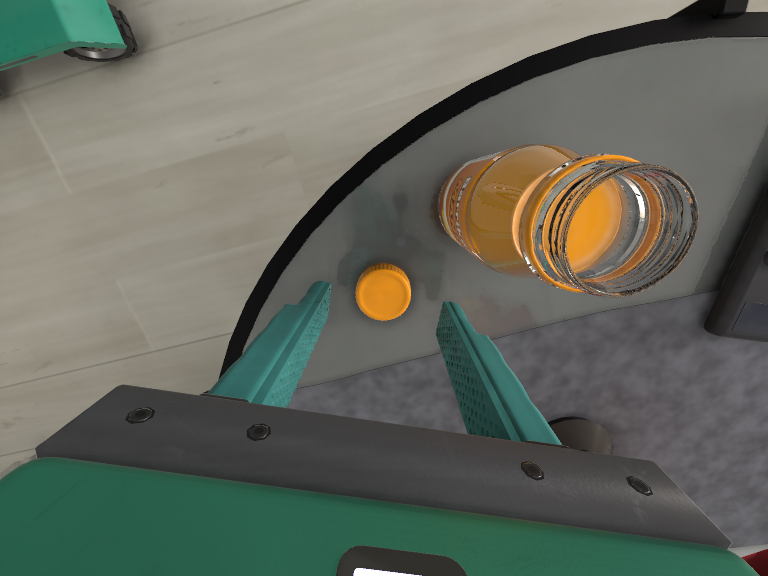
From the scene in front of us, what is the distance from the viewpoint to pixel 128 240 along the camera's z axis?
2.319 ft

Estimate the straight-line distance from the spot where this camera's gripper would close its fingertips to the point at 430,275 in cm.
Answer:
5.2

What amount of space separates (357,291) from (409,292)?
37 millimetres

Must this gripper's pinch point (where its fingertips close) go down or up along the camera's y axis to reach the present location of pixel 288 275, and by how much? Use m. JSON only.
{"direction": "up", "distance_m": 0.023}

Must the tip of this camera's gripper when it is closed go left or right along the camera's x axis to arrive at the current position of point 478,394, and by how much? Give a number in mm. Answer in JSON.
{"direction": "right", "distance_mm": 35}

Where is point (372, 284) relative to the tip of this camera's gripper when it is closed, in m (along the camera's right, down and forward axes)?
(-0.009, -0.016, 0.019)

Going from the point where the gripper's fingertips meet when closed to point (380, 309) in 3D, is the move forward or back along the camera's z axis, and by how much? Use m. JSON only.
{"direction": "forward", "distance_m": 0.025}

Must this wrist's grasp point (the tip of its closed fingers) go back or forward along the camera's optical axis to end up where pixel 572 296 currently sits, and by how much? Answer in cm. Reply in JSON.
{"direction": "forward", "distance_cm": 3.7}

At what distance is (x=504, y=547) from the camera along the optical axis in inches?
2.05

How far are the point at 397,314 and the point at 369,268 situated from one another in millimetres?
39

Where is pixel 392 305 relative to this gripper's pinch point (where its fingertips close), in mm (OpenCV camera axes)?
(6, -1, 24)

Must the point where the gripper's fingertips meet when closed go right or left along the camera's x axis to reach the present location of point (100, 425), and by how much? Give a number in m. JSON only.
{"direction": "left", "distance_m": 0.055}

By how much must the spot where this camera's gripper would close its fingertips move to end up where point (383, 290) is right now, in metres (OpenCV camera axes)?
(-0.001, -0.012, 0.020)

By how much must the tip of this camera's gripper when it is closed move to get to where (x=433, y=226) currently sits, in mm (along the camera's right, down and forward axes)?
(35, -57, 21)

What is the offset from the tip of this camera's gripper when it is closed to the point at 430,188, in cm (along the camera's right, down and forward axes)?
(3.1, -8.2, 1.3)

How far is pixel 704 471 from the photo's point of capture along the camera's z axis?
11.56 inches

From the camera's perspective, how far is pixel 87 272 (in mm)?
730

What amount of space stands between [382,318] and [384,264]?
1.54 inches

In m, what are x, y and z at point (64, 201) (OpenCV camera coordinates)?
(-0.675, -0.183, 0.682)

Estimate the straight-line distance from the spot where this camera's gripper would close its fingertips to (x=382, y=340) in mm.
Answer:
56
